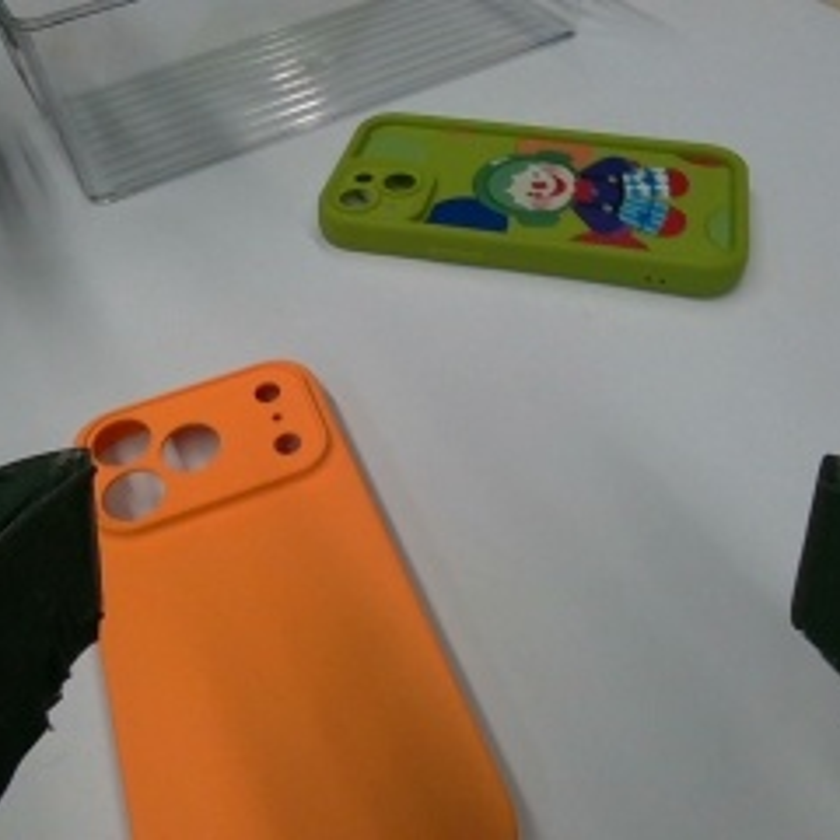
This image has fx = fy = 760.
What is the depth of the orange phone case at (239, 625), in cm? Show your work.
Real span ~ 7.7 cm
Edges: (103, 648), (420, 595)
Span in pixels = sqrt((420 - 103)**2 + (648 - 595)**2) = 321 px
Depth = focal length * real span / span in pixels = 760 * 7.7 / 321 = 18.2 cm
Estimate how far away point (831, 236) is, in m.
0.27
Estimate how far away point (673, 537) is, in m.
0.20
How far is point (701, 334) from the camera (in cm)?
24.4
